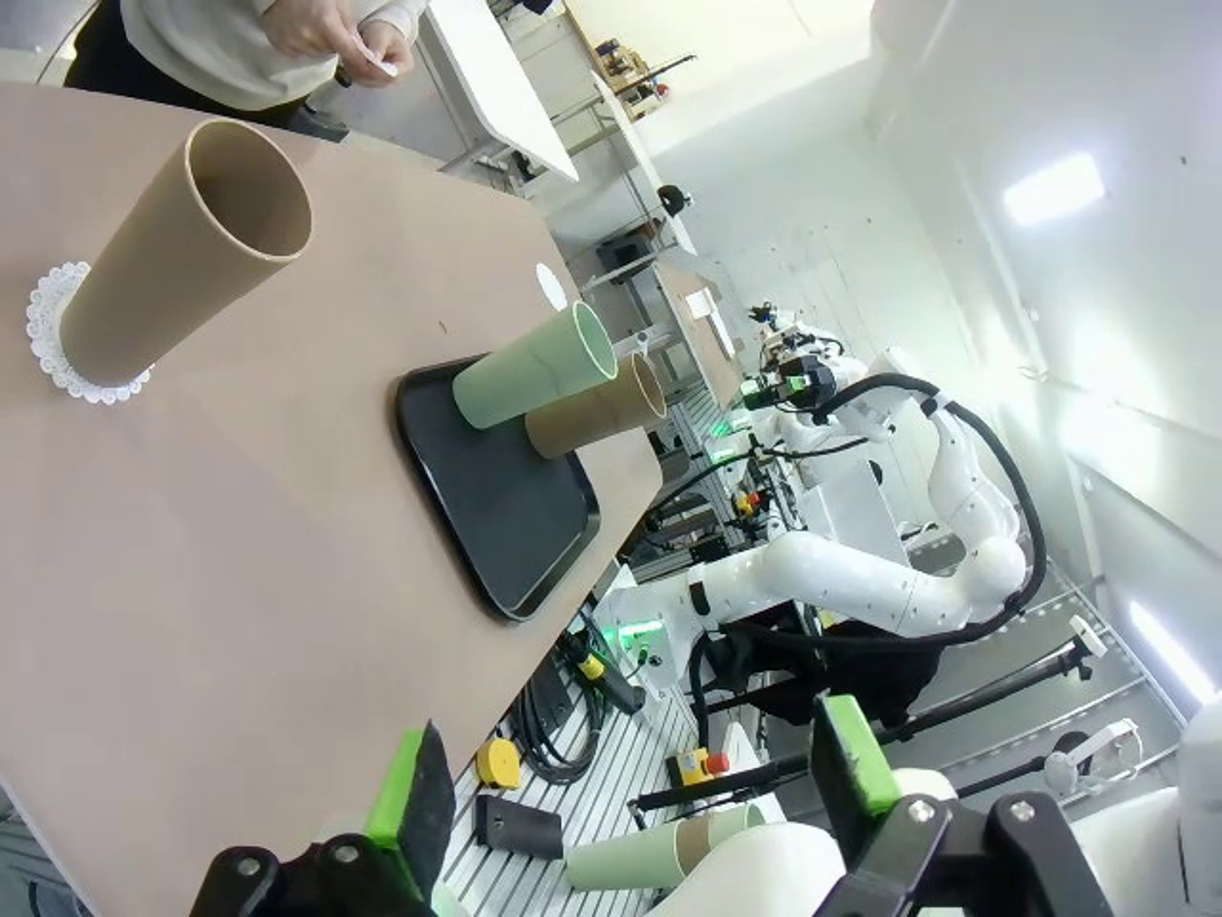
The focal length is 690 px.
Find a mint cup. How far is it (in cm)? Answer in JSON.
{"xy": [566, 358], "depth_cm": 64.6}
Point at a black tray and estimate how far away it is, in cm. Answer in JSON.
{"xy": [516, 507], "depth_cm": 73.7}
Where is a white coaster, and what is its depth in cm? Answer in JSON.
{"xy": [48, 300], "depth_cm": 30.0}
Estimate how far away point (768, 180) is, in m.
4.93
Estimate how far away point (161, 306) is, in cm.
28.3
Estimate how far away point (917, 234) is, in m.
4.74
